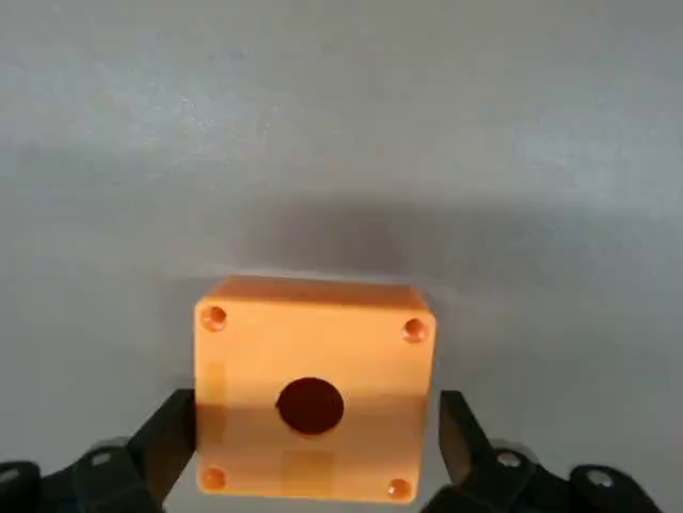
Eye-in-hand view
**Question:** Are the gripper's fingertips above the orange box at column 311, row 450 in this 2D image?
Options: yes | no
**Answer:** yes

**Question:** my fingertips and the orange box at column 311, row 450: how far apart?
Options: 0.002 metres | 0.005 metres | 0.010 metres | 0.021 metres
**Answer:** 0.021 metres

